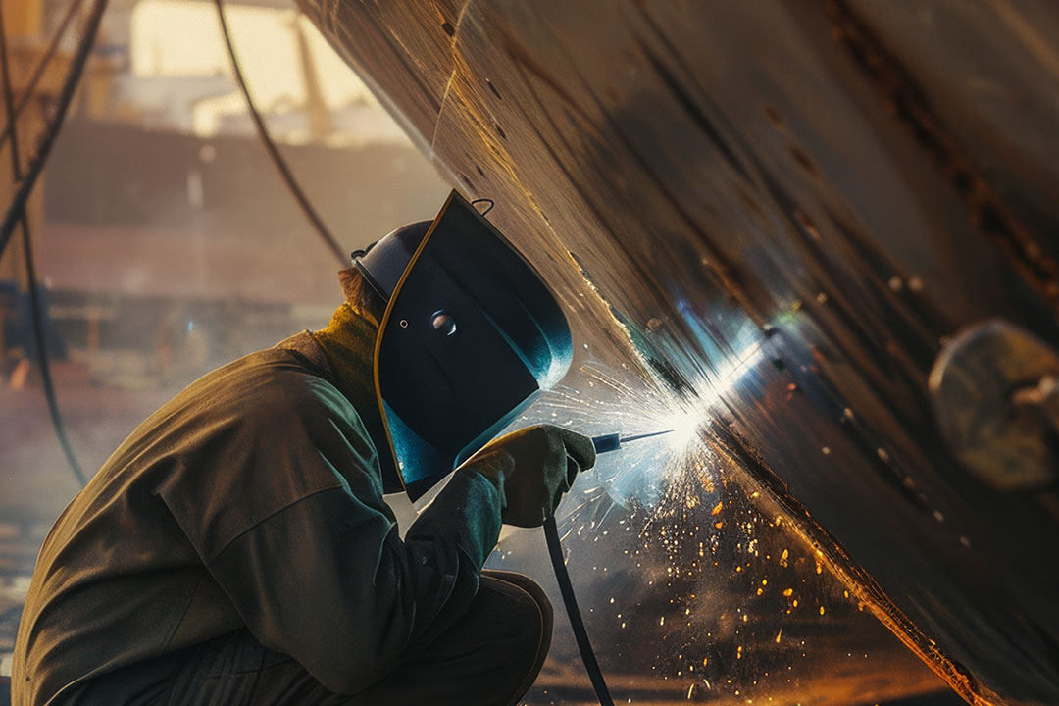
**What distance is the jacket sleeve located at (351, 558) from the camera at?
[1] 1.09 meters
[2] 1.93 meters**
2

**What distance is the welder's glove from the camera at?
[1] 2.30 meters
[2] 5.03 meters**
1

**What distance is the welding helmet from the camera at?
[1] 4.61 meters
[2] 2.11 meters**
2

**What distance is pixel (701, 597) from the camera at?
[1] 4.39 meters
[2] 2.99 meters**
2

